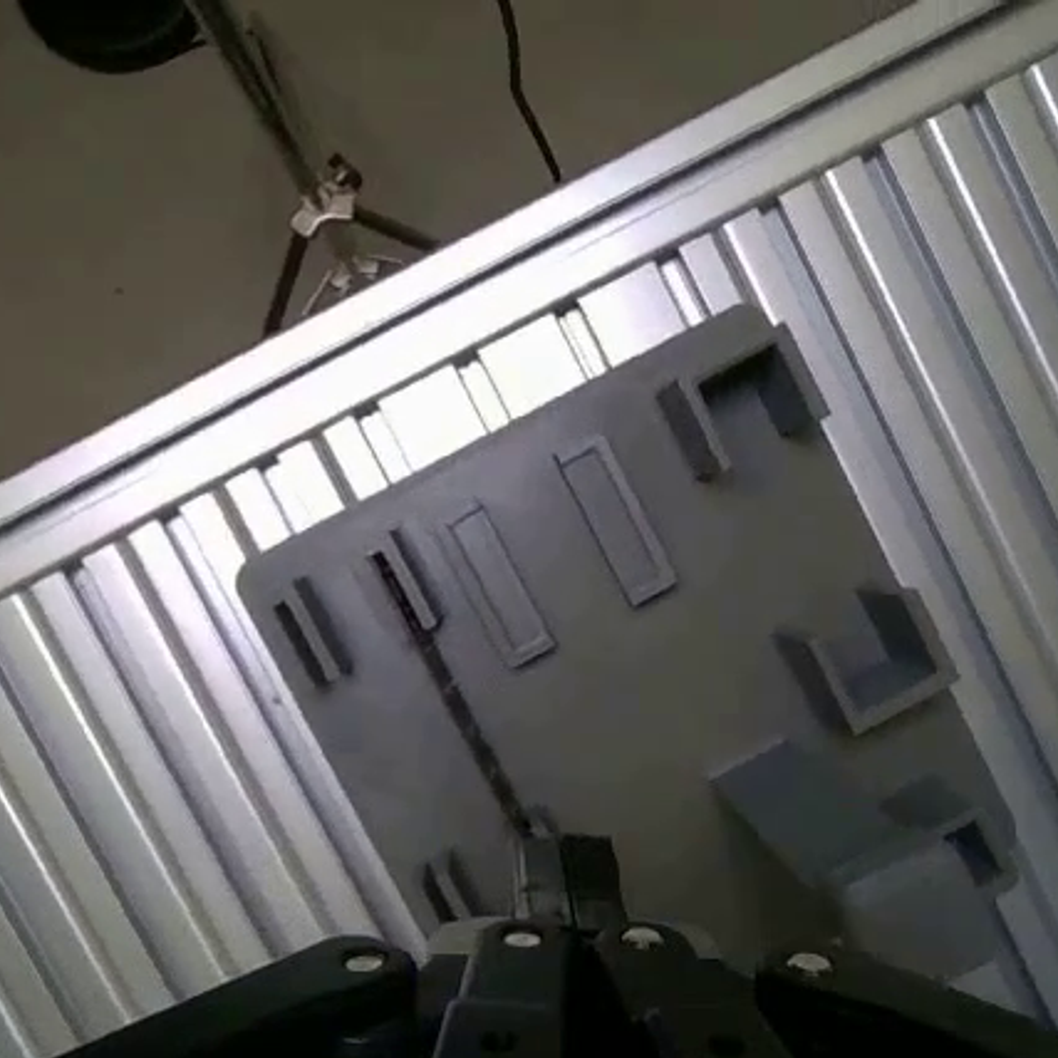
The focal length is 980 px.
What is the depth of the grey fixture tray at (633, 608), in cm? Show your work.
Physical size ≈ 19.9 cm
Edge pixels: (396, 876), (921, 601)
Size in the image = √((921 - 396)² + (876 - 601)²) = 593 px
Depth = focal length × physical size / size in the image = 980 × 19.9 / 593 = 32.9 cm
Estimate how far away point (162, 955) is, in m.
0.36
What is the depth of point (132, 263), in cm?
110.4
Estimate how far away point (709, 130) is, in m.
0.34
